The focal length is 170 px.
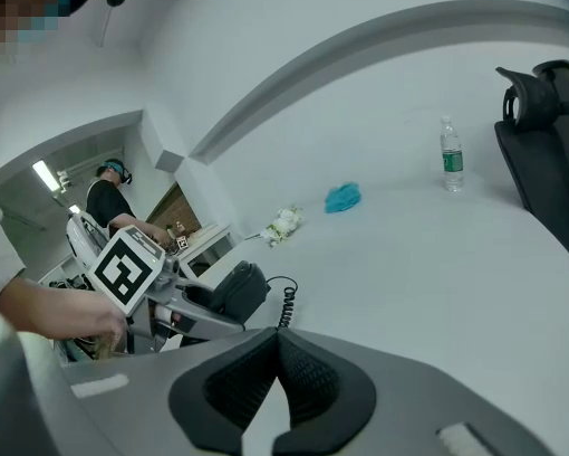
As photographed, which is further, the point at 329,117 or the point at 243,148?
the point at 243,148

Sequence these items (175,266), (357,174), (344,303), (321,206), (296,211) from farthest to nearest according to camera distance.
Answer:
1. (357,174)
2. (321,206)
3. (296,211)
4. (344,303)
5. (175,266)

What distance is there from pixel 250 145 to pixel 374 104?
32.74 inches

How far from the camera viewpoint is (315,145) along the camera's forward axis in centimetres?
94.0

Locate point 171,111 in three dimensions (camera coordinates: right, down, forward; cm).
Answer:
(-101.4, -110.0, 123.3)

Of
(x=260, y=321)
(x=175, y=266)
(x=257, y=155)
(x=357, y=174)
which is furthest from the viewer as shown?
(x=257, y=155)

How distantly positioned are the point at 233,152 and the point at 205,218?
0.754m

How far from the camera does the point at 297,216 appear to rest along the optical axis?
0.613 m

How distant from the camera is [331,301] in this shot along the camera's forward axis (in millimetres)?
266

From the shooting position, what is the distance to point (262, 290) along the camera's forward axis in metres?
0.210

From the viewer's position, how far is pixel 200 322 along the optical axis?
0.159 meters

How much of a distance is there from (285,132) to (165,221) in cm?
292.6

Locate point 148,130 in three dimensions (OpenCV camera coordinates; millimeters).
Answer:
(-1253, -960, 1237)

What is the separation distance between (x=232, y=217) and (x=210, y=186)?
37.4cm

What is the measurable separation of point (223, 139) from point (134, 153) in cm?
230.0

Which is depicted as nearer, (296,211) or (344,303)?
(344,303)

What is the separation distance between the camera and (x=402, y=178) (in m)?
0.713

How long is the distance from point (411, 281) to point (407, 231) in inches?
6.36

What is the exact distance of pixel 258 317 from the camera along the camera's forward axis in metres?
0.297

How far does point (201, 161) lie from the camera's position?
1489 millimetres

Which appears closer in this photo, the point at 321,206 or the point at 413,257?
the point at 413,257

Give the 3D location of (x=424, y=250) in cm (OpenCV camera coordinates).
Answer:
(26.6, 3.7, 26.8)

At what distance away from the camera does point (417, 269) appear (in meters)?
0.239
